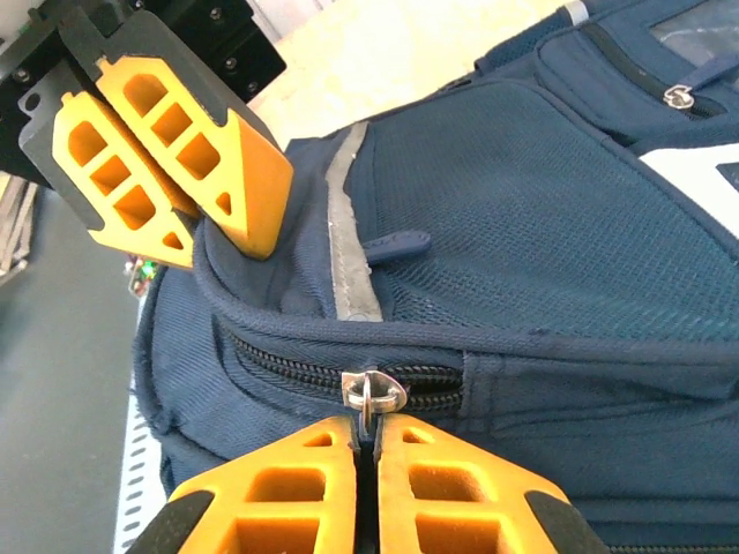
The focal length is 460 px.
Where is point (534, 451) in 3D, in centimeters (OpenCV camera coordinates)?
(3.8, 4.0, 10.2)

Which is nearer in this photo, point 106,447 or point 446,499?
point 446,499

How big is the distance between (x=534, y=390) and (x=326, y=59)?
52.0 cm

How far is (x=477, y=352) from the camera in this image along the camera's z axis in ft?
0.297

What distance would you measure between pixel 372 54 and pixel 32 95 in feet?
1.345

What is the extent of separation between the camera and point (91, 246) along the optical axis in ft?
1.931

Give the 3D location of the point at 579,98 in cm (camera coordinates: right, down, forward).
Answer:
(10.8, -8.9, 23.0)

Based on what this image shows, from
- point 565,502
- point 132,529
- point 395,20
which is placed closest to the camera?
point 565,502

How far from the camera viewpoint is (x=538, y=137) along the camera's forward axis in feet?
0.671

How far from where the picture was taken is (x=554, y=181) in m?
0.173

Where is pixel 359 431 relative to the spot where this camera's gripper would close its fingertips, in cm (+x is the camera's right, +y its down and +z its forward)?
(-0.2, -0.4, -0.6)

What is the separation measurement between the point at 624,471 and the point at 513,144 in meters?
0.147

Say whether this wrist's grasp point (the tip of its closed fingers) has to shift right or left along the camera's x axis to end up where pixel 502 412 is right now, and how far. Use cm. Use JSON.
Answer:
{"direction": "right", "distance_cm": 2.9}

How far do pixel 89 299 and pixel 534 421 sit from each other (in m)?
0.564

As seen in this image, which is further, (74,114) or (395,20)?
(395,20)

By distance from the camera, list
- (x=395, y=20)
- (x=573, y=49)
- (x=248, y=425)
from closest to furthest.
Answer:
(x=248, y=425) → (x=573, y=49) → (x=395, y=20)

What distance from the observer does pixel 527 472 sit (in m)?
0.068

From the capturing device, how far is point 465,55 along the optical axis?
0.413 metres

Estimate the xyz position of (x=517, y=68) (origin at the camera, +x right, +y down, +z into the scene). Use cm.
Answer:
(10.0, -13.6, 29.8)

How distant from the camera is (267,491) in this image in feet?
0.234

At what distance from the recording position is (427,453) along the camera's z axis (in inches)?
2.92

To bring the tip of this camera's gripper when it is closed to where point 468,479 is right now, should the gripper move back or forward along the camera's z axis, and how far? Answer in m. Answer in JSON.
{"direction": "back", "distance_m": 0.023}

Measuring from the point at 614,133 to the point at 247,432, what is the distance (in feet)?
0.651

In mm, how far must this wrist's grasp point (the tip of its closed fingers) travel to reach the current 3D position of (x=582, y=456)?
49

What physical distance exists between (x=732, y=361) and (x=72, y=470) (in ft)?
1.647

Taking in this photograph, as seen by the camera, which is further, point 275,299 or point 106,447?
point 106,447

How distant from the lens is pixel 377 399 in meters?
0.088
